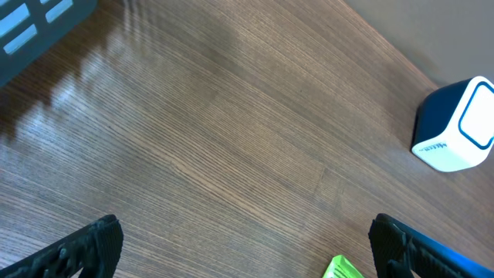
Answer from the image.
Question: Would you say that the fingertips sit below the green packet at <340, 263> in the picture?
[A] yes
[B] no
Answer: B

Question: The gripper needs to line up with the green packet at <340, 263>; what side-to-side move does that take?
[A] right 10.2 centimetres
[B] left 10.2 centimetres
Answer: A

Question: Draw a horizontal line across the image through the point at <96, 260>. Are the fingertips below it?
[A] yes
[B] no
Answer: B

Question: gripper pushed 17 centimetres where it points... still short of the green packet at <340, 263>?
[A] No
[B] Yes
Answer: A

